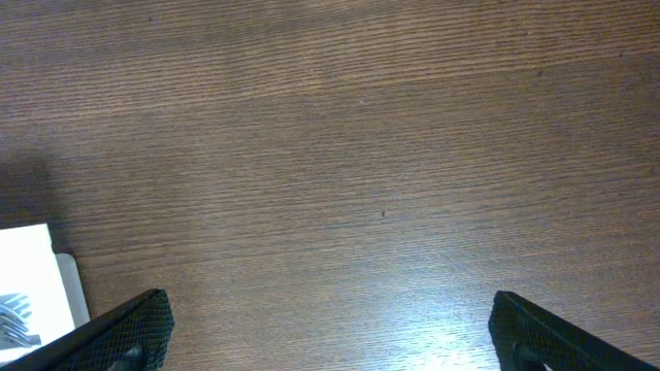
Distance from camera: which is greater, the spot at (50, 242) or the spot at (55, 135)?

the spot at (55, 135)

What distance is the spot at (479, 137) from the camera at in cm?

22.3 centimeters

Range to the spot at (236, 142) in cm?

21.9 centimeters

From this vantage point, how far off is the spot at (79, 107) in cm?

21.4 centimeters

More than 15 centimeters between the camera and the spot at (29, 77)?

yes

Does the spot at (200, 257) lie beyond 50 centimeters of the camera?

no

